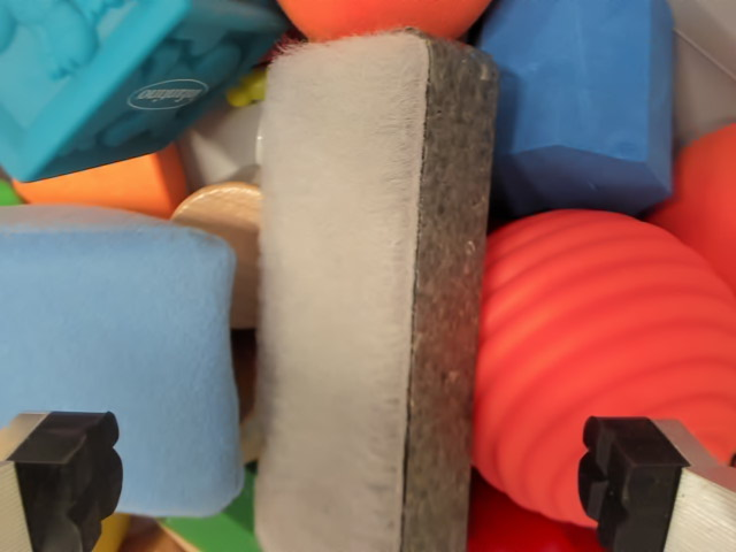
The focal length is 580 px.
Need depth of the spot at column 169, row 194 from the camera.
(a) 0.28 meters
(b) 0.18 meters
(b)

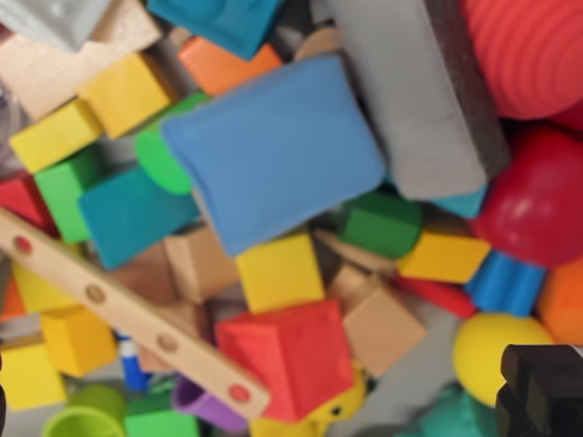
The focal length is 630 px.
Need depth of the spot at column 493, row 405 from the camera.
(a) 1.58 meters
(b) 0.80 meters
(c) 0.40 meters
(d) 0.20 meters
(c)

